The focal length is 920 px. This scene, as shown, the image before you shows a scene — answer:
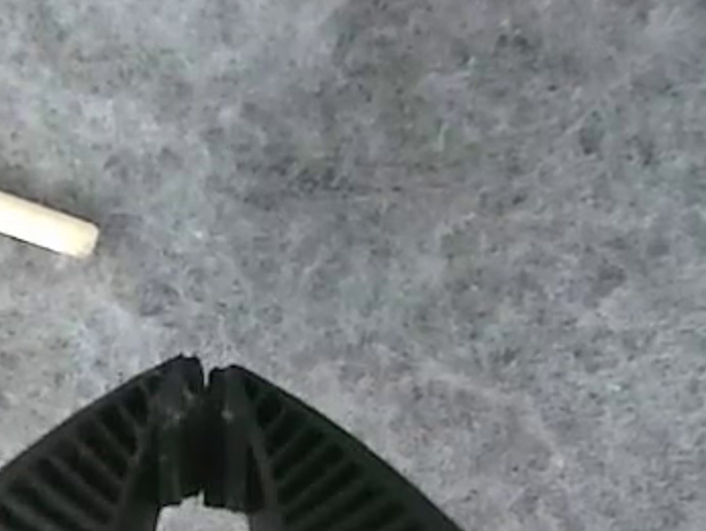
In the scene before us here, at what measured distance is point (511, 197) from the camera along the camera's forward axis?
0.460 ft

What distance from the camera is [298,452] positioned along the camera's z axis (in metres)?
0.108

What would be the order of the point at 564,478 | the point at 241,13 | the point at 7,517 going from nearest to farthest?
the point at 7,517, the point at 241,13, the point at 564,478

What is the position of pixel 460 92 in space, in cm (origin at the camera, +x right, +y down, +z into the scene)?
(1.6, -2.5, 13.5)

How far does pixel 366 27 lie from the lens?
132 millimetres

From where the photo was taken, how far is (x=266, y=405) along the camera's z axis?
0.116 metres

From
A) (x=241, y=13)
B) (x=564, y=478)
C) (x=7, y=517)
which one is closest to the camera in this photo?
(x=7, y=517)

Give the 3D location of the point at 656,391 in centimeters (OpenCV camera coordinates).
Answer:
(4.8, 2.0, 15.1)

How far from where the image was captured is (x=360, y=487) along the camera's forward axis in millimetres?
103

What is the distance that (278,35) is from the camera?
0.431 feet

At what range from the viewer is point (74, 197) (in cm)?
13.6

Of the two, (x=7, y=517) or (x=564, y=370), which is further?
(x=564, y=370)

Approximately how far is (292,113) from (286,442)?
0.050 metres

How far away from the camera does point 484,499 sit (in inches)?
6.09

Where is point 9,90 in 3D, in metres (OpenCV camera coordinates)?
(-0.050, -0.026, 0.131)

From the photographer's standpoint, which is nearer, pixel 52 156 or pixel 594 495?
pixel 52 156

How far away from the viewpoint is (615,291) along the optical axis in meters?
0.145

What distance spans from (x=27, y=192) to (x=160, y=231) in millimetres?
21

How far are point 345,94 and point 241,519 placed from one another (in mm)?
72

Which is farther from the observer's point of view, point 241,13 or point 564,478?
point 564,478

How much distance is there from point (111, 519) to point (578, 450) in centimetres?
8.5

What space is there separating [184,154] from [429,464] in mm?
64

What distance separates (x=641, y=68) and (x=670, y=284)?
3.4 cm
